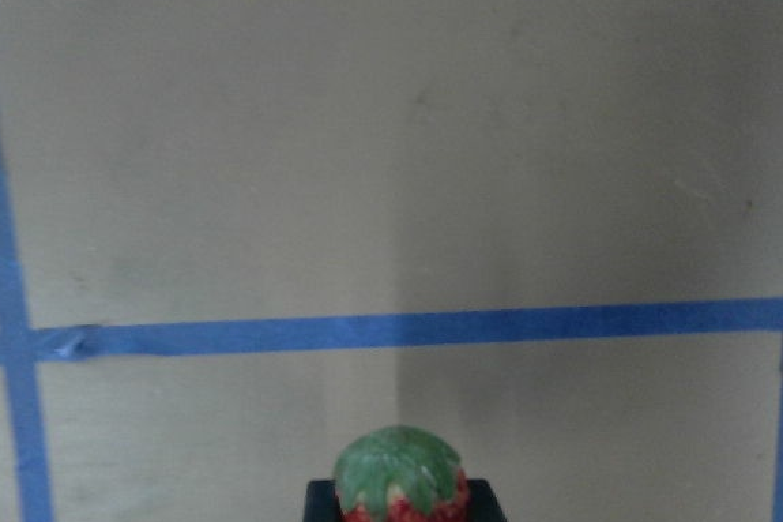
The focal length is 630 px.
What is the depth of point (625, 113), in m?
0.18
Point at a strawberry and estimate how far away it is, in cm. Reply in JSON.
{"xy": [398, 477], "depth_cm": 13.7}
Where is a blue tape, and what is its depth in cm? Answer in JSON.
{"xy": [32, 502], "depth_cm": 19.2}
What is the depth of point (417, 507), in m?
0.13
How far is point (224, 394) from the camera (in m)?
0.19
